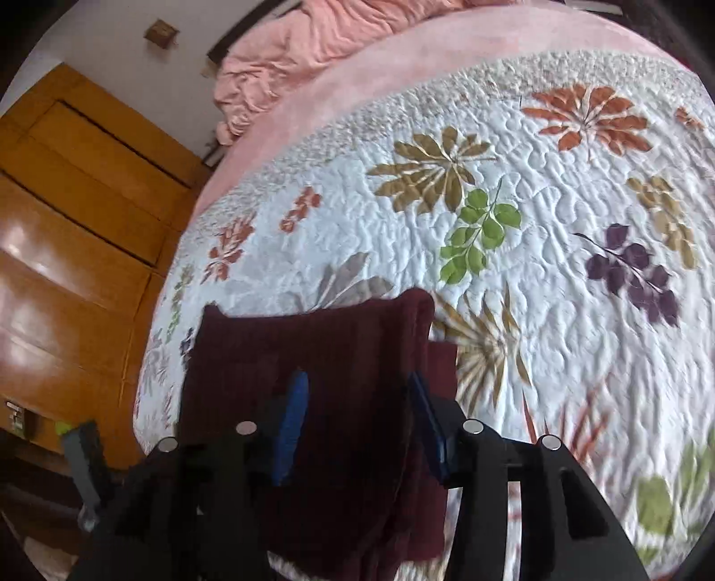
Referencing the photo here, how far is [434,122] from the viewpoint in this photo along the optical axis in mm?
291

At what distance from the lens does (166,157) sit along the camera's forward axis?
161.8 centimetres

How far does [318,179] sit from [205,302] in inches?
11.56

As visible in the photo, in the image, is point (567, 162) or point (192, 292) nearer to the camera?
point (567, 162)

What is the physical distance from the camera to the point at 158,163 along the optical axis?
5.093 feet

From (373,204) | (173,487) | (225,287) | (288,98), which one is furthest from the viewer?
(288,98)

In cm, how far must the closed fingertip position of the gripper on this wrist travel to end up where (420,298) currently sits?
9.0

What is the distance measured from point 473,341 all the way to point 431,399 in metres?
0.10

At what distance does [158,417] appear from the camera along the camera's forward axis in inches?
17.04

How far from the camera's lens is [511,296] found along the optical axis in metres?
0.17

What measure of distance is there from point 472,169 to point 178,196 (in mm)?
2264

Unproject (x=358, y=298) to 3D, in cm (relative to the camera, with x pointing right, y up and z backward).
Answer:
(0.2, 0.6, -25.2)

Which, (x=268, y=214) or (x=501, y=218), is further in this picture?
(x=268, y=214)

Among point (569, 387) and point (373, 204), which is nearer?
point (569, 387)

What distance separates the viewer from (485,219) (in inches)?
8.20

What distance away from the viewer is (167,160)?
5.337ft

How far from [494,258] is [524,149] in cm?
13.6

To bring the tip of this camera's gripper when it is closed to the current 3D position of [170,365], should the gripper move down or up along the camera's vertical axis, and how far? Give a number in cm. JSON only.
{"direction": "down", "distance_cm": 8.9}

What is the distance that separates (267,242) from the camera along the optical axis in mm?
389

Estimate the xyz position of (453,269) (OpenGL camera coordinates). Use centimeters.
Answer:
(7.8, 2.9, -20.9)

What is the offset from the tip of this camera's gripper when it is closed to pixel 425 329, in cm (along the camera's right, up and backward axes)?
(4.7, 2.0, -5.8)

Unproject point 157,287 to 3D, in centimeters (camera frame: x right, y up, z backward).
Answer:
(-137.9, 12.6, -153.2)

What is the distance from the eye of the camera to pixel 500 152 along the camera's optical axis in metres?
0.22

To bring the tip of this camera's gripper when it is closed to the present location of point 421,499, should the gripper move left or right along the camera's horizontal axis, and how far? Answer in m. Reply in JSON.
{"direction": "right", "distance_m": 0.037}

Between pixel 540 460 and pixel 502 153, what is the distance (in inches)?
10.79

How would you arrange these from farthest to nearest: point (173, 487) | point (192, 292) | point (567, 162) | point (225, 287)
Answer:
point (192, 292)
point (225, 287)
point (567, 162)
point (173, 487)

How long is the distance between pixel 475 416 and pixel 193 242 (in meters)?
0.76
